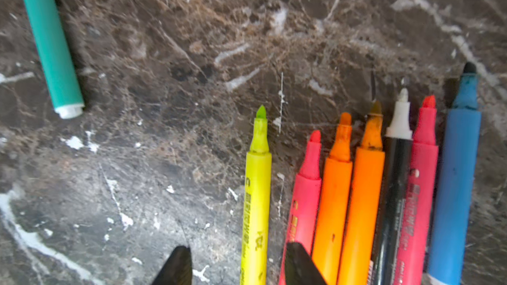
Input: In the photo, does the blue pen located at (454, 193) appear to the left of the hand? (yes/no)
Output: no
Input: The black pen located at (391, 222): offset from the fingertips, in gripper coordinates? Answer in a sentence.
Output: Measured from the fingertips in the gripper's frame, the black pen located at (391, 222) lies 9 centimetres to the right, 3 centimetres down and 4 centimetres forward.
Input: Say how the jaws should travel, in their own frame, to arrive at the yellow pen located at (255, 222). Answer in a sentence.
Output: It's 1 centimetre to the right, 3 centimetres down and 5 centimetres forward in the gripper's frame.
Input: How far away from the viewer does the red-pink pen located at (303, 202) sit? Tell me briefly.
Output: Roughly 15 centimetres.
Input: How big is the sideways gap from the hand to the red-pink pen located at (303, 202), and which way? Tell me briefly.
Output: Approximately 4 centimetres to the right.
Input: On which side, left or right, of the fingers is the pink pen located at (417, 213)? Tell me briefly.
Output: Right.
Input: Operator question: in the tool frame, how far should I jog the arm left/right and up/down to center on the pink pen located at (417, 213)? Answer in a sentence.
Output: In the gripper's frame, pointing the fingers straight at the pink pen located at (417, 213) calls for a shift of 10 centimetres to the right and 3 centimetres down.
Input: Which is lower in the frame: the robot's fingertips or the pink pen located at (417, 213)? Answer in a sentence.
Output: The robot's fingertips are lower in the frame.
